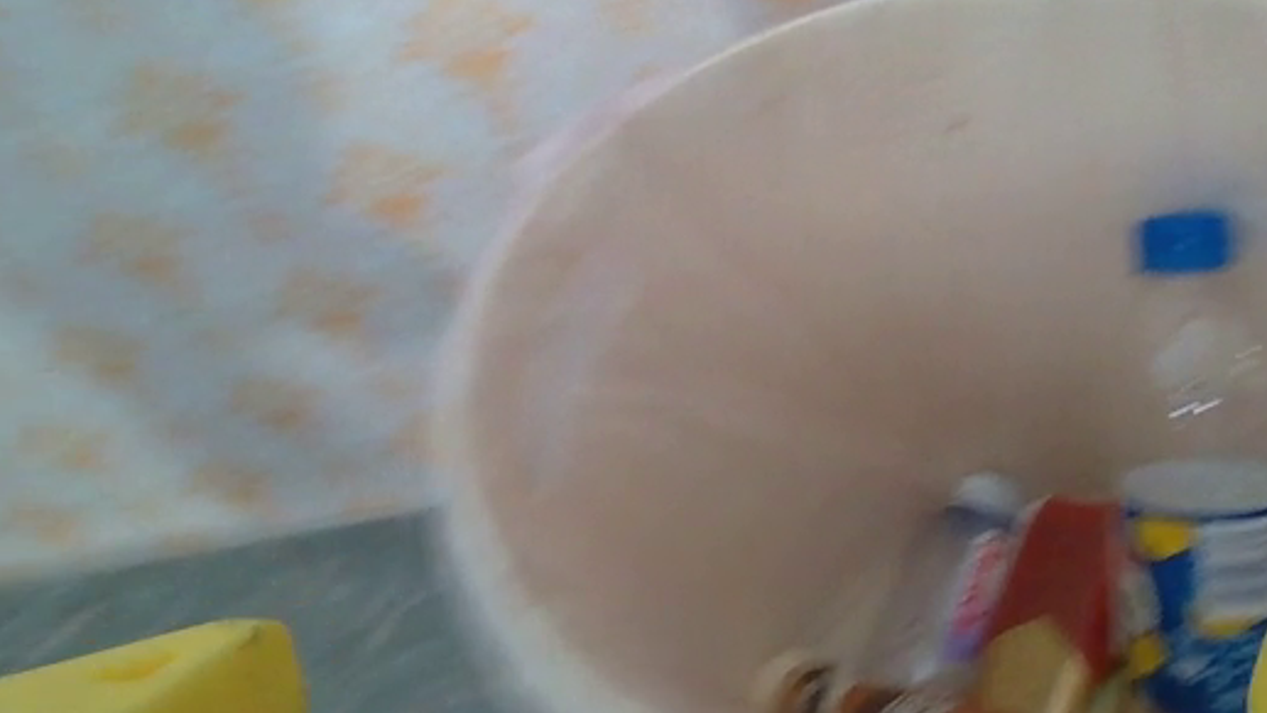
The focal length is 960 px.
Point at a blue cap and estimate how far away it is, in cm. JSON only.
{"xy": [1189, 238], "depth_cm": 30.8}
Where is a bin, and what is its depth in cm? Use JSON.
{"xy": [807, 287], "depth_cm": 36.9}
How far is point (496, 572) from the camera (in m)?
0.19
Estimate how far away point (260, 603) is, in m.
0.58
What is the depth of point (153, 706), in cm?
7.2
